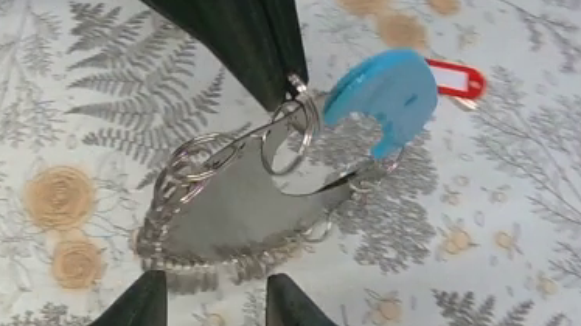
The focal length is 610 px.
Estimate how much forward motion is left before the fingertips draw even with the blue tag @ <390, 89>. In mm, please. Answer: 81 mm.
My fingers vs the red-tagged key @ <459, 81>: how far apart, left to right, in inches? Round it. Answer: Right: 6 in.
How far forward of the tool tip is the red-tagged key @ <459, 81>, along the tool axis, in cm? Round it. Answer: 22 cm.
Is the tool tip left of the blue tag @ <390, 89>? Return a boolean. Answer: True
